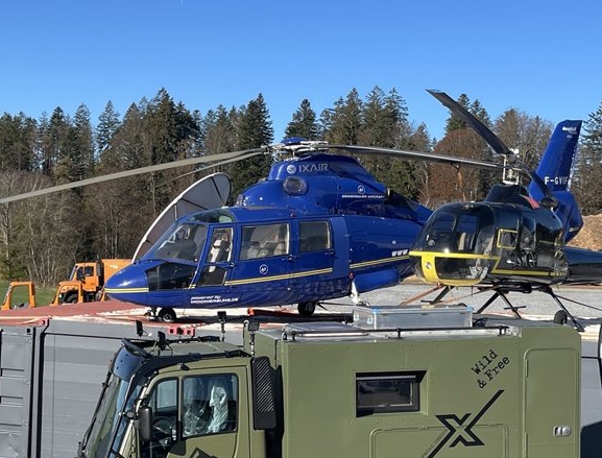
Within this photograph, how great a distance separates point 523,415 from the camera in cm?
756

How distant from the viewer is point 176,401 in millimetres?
7074

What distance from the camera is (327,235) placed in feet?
44.7

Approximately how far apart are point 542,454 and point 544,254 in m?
7.03

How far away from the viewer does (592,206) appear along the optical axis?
76495 mm

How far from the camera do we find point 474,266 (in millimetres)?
13724

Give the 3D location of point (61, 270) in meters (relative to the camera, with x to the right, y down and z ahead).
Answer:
(-15.19, 2.66, 54.37)

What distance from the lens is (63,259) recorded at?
54491 mm

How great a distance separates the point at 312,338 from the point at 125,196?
49876mm

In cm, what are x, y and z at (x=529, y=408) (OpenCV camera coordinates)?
(206, 161, 757)

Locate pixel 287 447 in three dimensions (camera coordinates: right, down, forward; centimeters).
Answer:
(-11, 184, 712)

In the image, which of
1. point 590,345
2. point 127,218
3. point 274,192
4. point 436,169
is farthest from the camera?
point 436,169

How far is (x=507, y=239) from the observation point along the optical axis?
13.9 metres

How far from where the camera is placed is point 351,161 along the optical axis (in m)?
14.6

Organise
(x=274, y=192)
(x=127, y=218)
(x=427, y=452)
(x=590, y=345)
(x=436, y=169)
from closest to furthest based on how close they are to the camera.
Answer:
(x=427, y=452) → (x=590, y=345) → (x=274, y=192) → (x=127, y=218) → (x=436, y=169)

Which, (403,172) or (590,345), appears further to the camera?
(403,172)

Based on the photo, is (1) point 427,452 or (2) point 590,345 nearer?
(1) point 427,452

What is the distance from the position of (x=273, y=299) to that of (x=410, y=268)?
262cm

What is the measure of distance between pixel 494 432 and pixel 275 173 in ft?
25.2

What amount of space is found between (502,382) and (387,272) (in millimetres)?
6877

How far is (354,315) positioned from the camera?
28.4 ft

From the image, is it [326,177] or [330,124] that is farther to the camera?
[330,124]

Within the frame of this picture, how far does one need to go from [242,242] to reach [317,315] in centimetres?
201
